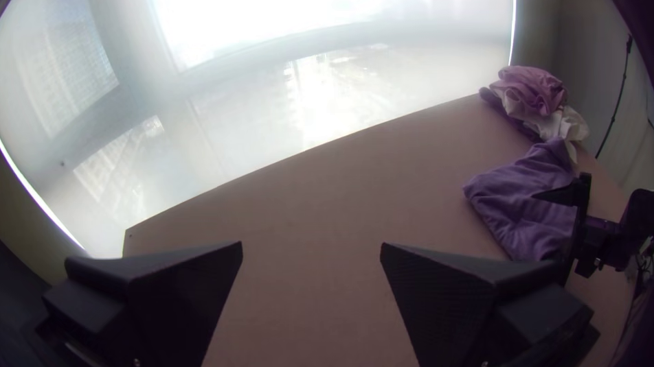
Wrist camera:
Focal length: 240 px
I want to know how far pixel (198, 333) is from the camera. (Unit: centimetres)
Around 6.1 cm.
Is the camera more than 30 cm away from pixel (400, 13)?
Yes.
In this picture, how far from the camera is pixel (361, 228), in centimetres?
Around 33.1 cm.
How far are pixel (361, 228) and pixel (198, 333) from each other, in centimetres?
Around 28.5 cm.
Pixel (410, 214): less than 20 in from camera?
Yes.
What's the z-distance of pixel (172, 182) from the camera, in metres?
Around 0.510 m.
